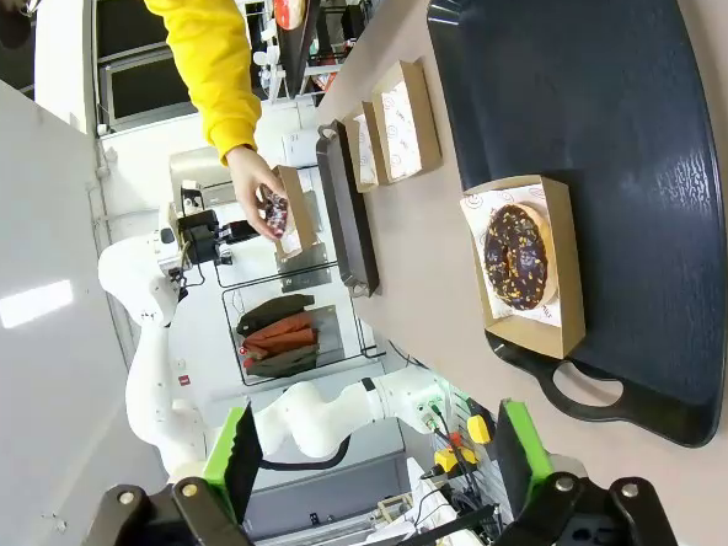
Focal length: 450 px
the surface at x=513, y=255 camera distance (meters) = 0.37
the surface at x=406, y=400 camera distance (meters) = 1.07
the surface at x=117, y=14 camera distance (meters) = 3.58
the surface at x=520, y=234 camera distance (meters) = 0.36
